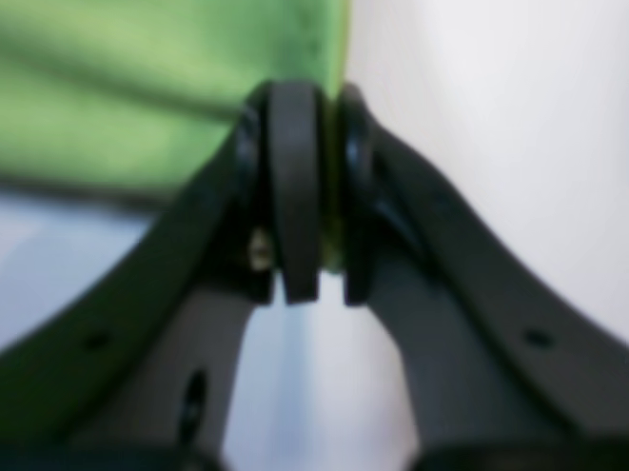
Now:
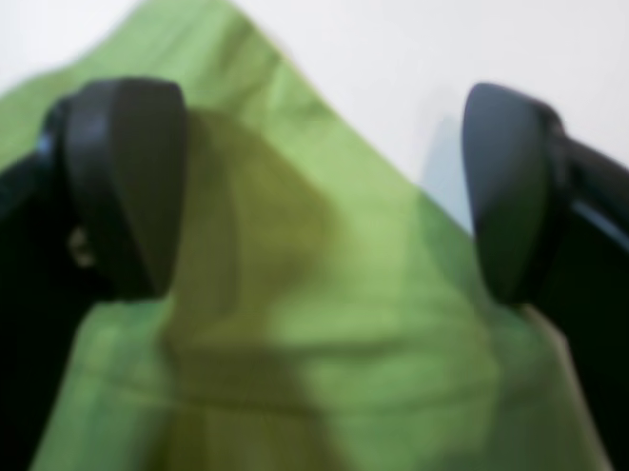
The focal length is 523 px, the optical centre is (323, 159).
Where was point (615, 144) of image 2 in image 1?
out of view
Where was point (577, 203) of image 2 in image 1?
on the gripper
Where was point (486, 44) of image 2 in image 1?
out of view
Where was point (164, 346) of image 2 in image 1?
out of view
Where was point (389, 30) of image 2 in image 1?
out of view
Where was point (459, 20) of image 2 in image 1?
out of view
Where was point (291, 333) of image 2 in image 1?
out of view
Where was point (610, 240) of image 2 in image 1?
on the gripper
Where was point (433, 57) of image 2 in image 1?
out of view
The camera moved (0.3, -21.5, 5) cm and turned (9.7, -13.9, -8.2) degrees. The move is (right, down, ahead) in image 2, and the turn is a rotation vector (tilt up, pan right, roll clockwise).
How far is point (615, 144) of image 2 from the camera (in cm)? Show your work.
Same point in image 1: out of view, so can't triangulate
Depth ≈ 11.9 cm
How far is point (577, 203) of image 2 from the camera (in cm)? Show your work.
Same point in image 1: it moves with the camera, so can't triangulate
Depth ≈ 7.3 cm
